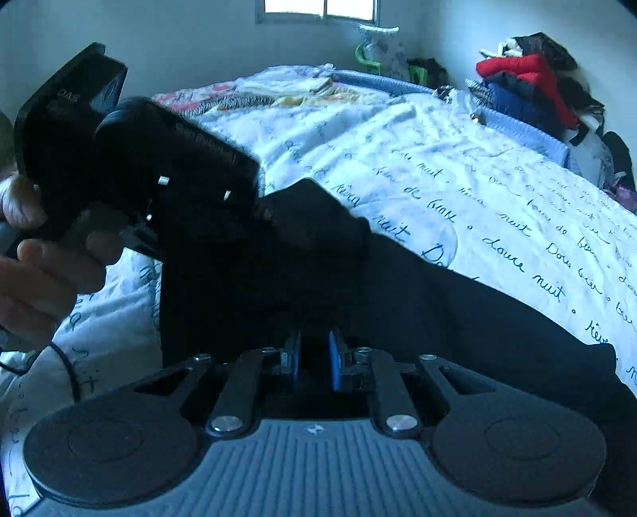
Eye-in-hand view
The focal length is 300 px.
[request] Is the surface at (173, 327) nearer to the point the photo was taken from than the surface at (478, 138)?
Options: Yes | No
[reply] Yes
[request] What's the distance to the surface at (357, 305) from the camera position?
Options: 176 mm | 48 mm | 92 mm | 337 mm
[reply] 176 mm
[request] what depth is the surface at (532, 346) at
Options: 105 mm | 75 mm | 148 mm | 53 mm
[reply] 148 mm
[request] Between the surface at (369, 310) and the surface at (173, 327), what's the distance?
Options: 114 mm | 374 mm | 63 mm | 207 mm
[reply] 114 mm
[request] Say which is nearer to the lens: the surface at (369, 310) or the surface at (533, 72).
Options: the surface at (533, 72) | the surface at (369, 310)
[reply] the surface at (369, 310)
[request] How far is the surface at (501, 308) from where the picture was taken?
Options: 170 mm | 243 mm | 119 mm
[reply] 170 mm
[request] In the actual world, the surface at (478, 138) is how far from the surface at (357, 305)?
Options: 779 mm | 381 mm | 545 mm
[reply] 545 mm
